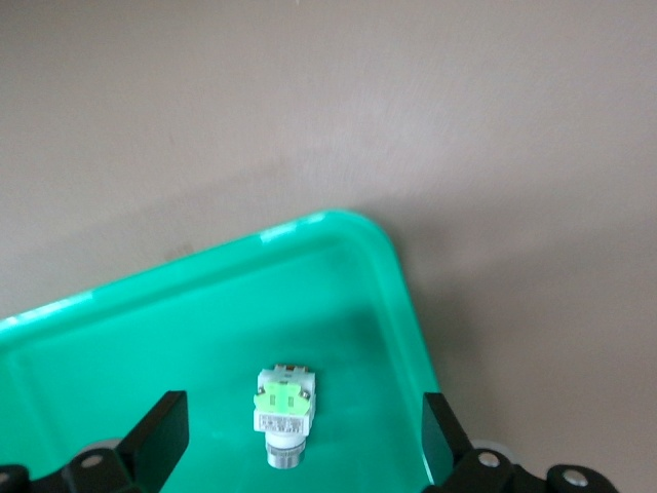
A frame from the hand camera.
- Looking at this photo, what's the depth of the green tray @ column 144, row 329? Answer in a sentence.
- I'd say 0.29 m.
- Looking at this photo, what's the depth of point column 298, row 466? Answer in a sentence.
- I'd say 0.29 m.
- Looking at this photo, what's the depth of point column 421, row 266? Answer in a sentence.
- I'd say 0.26 m.
- Looking at this photo, what's the depth of point column 100, row 386? Answer in a sentence.
- I'd say 0.30 m.
- Looking at this photo, what's the depth of point column 330, row 323? Answer in a sentence.
- I'd say 0.27 m.
- Looking at this photo, what's the depth of point column 508, row 476? Answer in a sentence.
- I'd say 0.10 m.
- What distance is point column 595, row 370 from the camera at? Tell me briefly.
- About 0.26 m.
